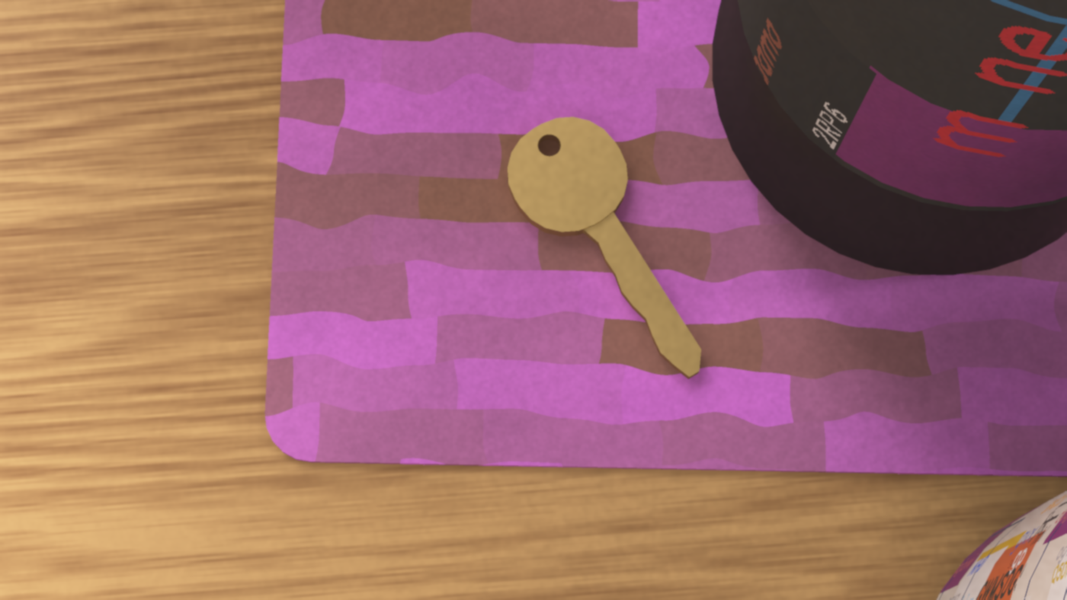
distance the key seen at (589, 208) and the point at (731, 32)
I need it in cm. 4.0 centimeters
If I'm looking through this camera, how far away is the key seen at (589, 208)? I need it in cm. 35.2 centimeters
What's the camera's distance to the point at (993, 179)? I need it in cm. 29.8 centimeters
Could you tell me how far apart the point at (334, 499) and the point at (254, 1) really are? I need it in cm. 9.0 centimeters
